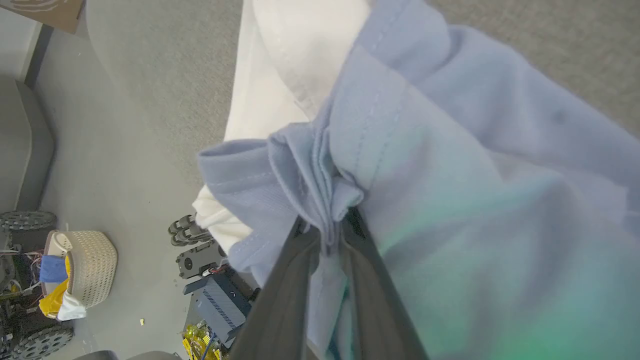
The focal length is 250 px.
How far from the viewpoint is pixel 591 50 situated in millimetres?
81
